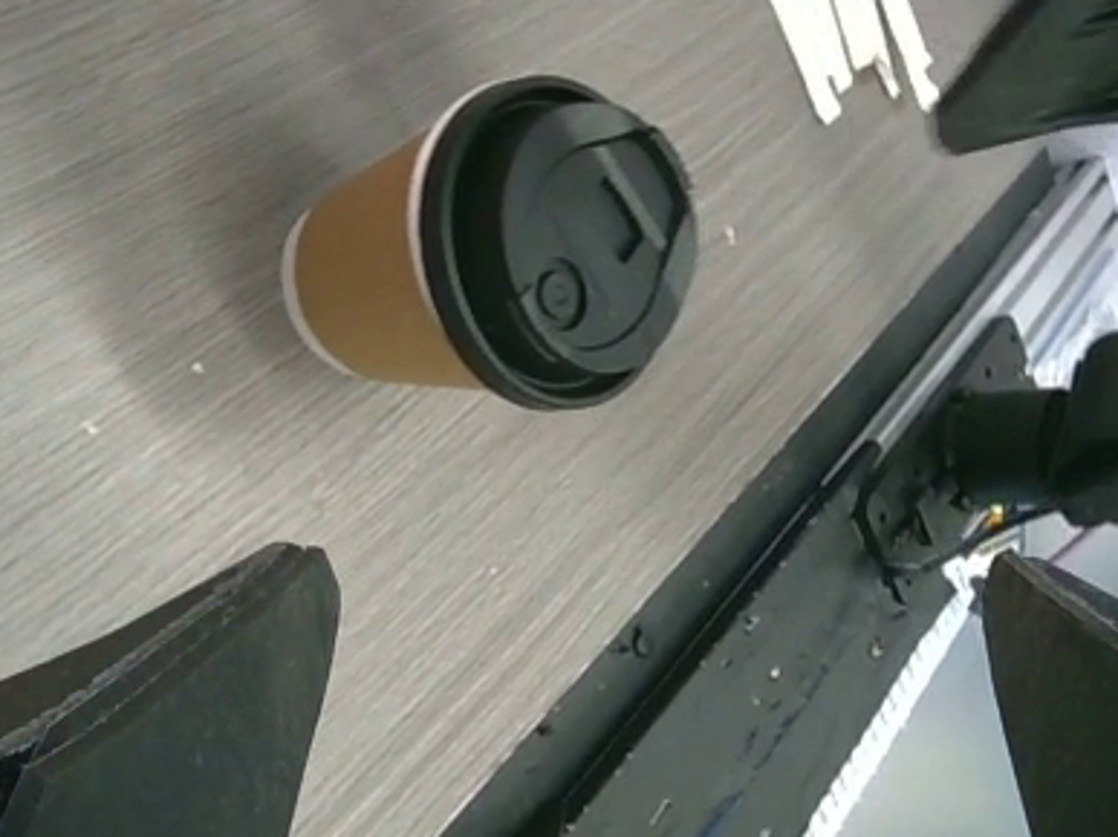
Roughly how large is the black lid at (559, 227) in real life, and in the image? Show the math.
Actual size ~ 8.7 cm
Opposite edges: (559, 82), (559, 408)
Apparent size = 408 - 82 = 326 px
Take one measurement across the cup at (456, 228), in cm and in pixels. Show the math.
Actual size ~ 10.9 cm
Opposite edges: (318, 204), (691, 269)
Apparent size = sqrt((691 - 318)**2 + (269 - 204)**2) = 379 px
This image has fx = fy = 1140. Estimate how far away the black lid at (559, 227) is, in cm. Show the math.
Distance from the camera = focal length * actual size / apparent size = 1140 * 8.7 / 326 = 30.4 cm
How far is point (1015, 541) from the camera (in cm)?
69.1
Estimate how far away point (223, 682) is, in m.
0.112
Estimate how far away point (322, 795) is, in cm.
34.9
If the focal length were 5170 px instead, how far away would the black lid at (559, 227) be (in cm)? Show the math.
Distance from the camera = focal length * actual size / apparent size = 5170 * 8.7 / 326 = 138.0 cm
